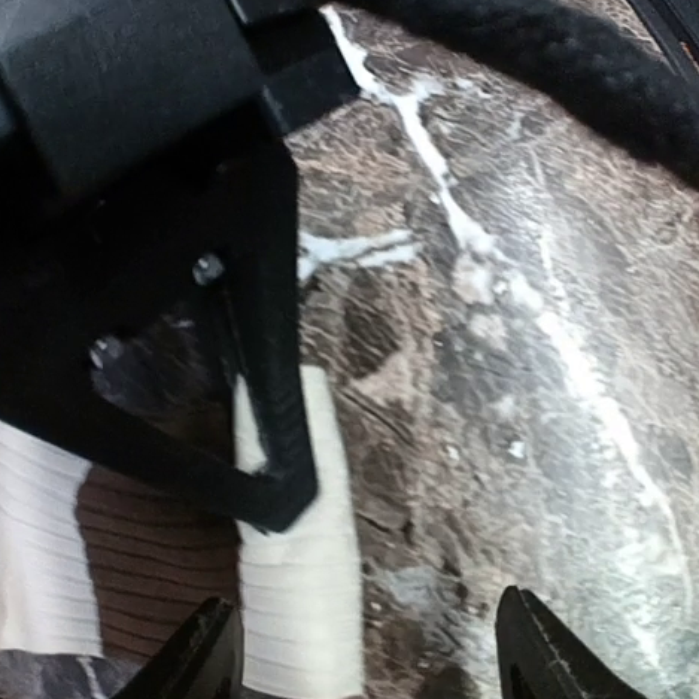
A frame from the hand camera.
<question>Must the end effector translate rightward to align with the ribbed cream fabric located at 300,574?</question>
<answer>No.</answer>
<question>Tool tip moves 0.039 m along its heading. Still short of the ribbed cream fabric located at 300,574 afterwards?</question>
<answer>No.</answer>
